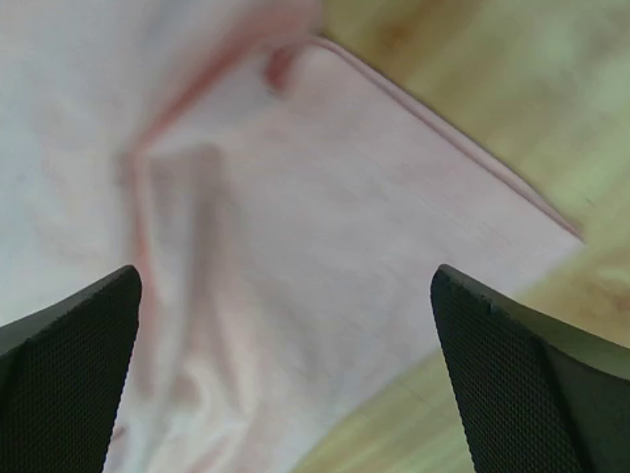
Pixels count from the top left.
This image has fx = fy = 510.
### How far does the camera sit from point (390, 224)? Reply in plain English.
It's about 0.219 m away.

### Camera-to-point (197, 146) range? Reply in plain English.
Close to 0.223 m.

### how far past point (617, 455) is point (406, 44), depth-wise
Reply in plain English.
It's 0.117 m farther away.

